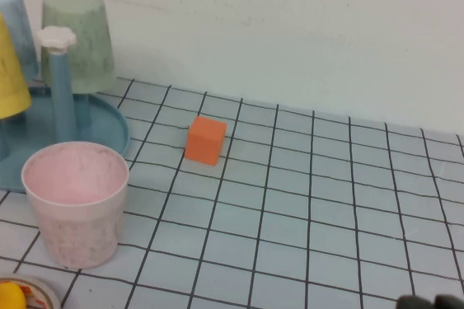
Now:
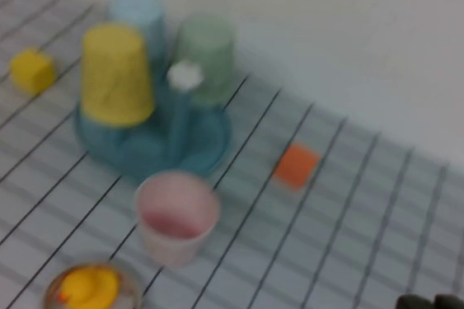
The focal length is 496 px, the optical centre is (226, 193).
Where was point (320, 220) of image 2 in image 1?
[246, 188]
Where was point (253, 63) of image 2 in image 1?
[134, 64]
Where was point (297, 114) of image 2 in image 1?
[193, 103]
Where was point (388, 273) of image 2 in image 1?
[332, 219]
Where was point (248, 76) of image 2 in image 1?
[133, 81]
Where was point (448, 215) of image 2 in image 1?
[370, 159]
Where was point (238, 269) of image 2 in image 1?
[171, 251]
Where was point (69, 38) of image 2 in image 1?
out of view
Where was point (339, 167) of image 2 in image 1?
[251, 140]
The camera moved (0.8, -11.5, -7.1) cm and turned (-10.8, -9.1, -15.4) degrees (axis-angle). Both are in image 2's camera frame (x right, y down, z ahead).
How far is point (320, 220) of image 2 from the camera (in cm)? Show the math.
Same point in image 1: (246, 188)
Lens distortion: small
With the camera's turn undone = (246, 188) rotated by (10.8, 9.1, 15.4) degrees = (340, 110)
Parallax in y = 110 - 220 = -110 px
Pixels from centre = 110 - 193 = -83 px
Depth = (focal length × move down - pixels from centre × move ahead) / parallax = (496 × (-11.5) - (-83) × (-7.1)) / (-110) = (-5704 - 589.3) / (-110) = -6293.3 / (-110) = 57.2 cm
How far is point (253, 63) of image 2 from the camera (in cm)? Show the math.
Same point in image 1: (134, 64)
Lens distortion: small
With the camera's turn undone = (134, 64) rotated by (10.8, 9.1, 15.4) degrees = (262, -50)
Parallax in y = -50 - 63 = -113 px
Pixels from centre = -50 - 193 = -243 px
Depth = (focal length × move down - pixels from centre × move ahead) / parallax = (496 × (-11.5) - (-243) × (-7.1)) / (-113) = (-5704 - 1725.3) / (-113) = -7429.3 / (-113) = 65.7 cm
